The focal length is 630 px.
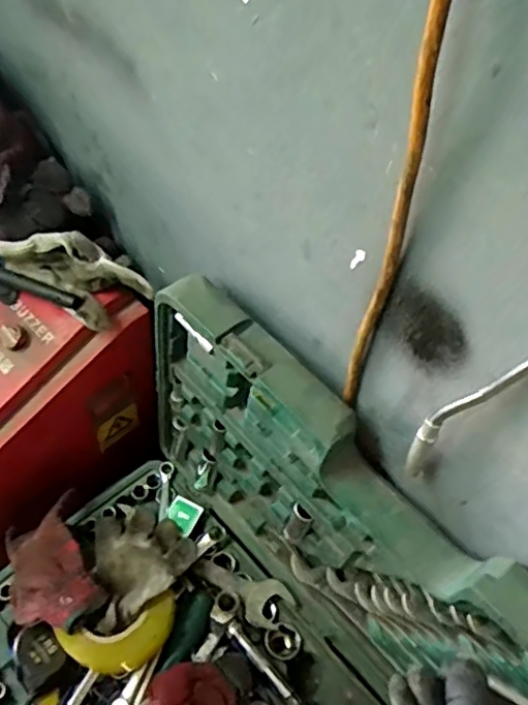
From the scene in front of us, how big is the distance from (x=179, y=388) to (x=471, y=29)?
1.537 feet

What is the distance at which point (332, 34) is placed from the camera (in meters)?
0.344

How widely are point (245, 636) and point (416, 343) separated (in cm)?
45.0

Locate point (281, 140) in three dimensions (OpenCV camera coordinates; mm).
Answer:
(10, -139, 424)

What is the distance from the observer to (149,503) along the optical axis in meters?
0.794

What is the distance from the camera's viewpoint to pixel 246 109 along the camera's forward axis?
0.436 m

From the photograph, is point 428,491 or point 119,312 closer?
point 428,491

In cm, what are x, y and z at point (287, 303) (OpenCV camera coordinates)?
(1.8, -3.9, 52.0)

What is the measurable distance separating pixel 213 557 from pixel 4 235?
1.524ft

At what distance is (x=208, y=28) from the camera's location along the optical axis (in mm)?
427

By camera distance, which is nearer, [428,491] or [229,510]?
[428,491]

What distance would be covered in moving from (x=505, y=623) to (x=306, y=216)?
0.298 metres

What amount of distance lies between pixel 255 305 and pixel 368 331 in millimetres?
148

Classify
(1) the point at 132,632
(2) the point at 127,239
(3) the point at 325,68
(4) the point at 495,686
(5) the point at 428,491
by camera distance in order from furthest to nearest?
(2) the point at 127,239 > (1) the point at 132,632 > (5) the point at 428,491 > (4) the point at 495,686 > (3) the point at 325,68

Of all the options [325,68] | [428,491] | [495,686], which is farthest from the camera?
[428,491]

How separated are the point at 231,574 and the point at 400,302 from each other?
1.547ft

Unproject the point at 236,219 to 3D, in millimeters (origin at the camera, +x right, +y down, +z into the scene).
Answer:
(-25, -108, 522)

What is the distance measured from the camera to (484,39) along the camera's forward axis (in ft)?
0.935

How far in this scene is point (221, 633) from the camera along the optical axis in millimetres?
706

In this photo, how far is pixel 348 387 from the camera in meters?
0.503

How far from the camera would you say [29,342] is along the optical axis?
2.285ft

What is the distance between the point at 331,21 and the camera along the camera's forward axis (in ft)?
1.114
